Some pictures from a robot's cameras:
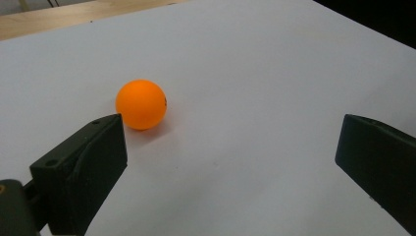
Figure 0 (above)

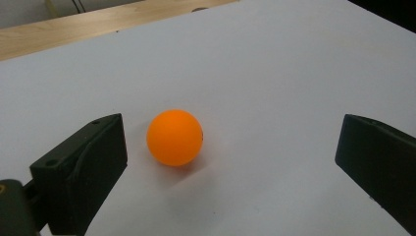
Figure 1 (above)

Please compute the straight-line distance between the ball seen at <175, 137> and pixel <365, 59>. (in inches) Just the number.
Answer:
11.3
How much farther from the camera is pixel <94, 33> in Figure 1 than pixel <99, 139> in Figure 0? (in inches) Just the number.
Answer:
8.7
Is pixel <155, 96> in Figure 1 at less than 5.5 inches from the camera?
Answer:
no
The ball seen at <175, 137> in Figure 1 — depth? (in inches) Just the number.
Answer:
5.6
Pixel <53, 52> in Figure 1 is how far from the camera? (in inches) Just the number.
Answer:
9.1
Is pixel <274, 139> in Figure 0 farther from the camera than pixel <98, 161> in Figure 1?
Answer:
yes
